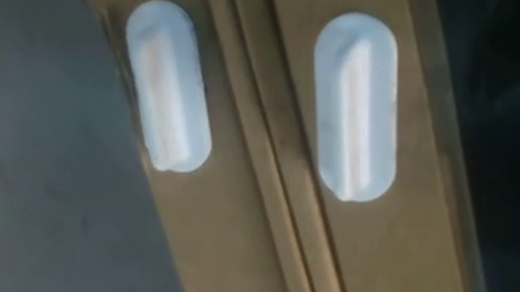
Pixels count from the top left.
[request] Ignore everything else; how wide is the white oval handle near (355,47)? (in millimetres) Reply in plain English.
[reply] 15 millimeters, roughly.
[request] Actual length of the white oval handle near (355,47), please. (in millimetres) Reply in plain English.
[reply] It's about 37 millimeters long.
[request] At what distance from the camera does the white oval handle near (355,47) appear? (in millimetres) Reply in plain English.
[reply] Approximately 159 millimeters.
